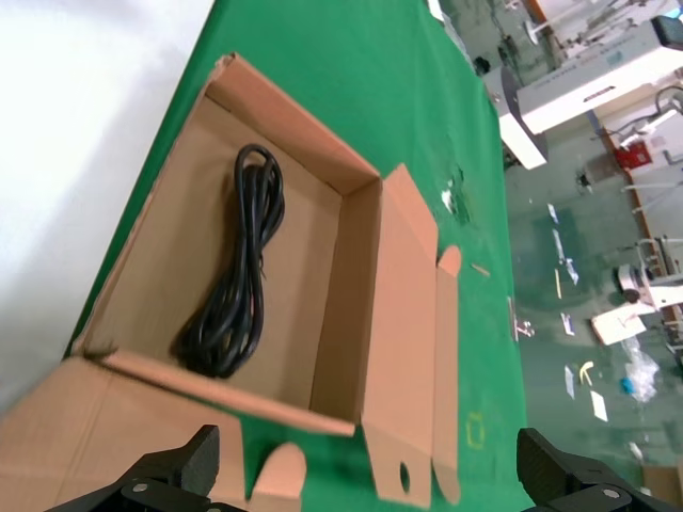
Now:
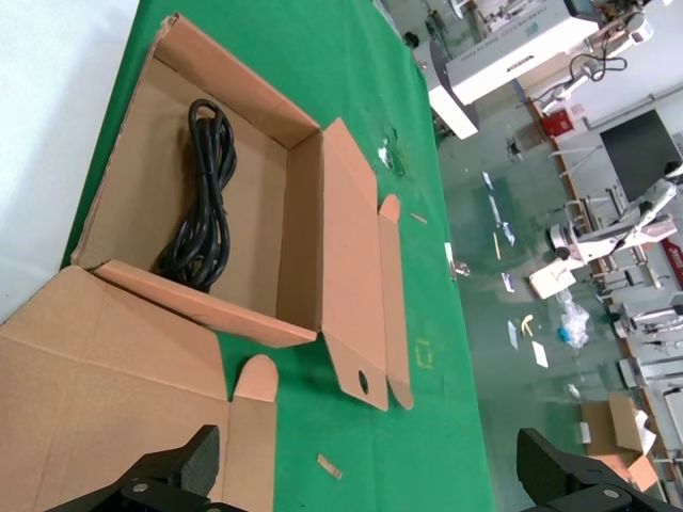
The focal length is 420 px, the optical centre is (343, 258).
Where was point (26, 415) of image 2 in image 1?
out of view
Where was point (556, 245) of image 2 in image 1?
[624, 287]
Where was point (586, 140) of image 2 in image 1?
[665, 175]
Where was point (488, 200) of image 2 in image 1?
[551, 233]
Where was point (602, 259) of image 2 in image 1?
[677, 306]
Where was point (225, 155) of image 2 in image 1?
[272, 205]
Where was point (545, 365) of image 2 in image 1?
[605, 418]
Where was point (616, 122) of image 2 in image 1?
out of view
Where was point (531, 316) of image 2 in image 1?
[592, 363]
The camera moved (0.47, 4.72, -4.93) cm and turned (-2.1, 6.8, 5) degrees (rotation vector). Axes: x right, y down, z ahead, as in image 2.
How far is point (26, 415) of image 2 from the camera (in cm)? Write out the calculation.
Match in image 1: out of view, so can't triangulate
Estimated depth ~ 19.1 cm
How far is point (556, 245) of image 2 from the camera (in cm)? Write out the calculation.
Match in image 1: (624, 287)
Lens distortion: small
With the camera's turn undone = (624, 287) rotated by (2.1, -6.8, -5) degrees = (557, 249)
Shift in y = 249 - 245 = 4 px, too small to triangulate
Estimated depth ~ 512.6 cm
